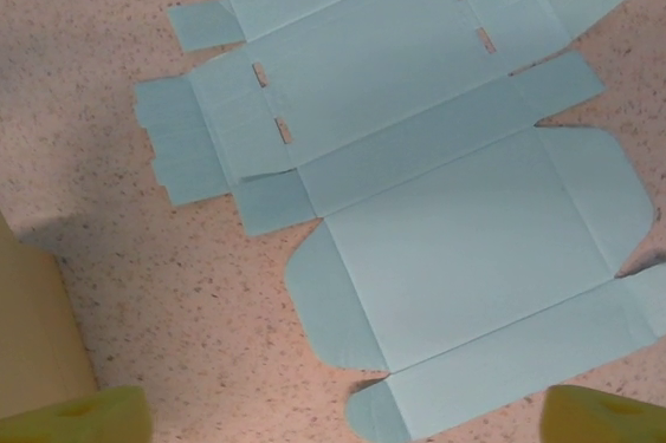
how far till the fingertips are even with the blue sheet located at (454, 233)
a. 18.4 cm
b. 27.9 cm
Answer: a
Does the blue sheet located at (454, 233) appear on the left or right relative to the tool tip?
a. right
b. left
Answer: a
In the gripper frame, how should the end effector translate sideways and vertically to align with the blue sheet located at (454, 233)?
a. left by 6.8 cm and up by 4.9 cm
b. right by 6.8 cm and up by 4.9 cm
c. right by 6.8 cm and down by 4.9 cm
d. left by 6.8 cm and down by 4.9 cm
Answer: c
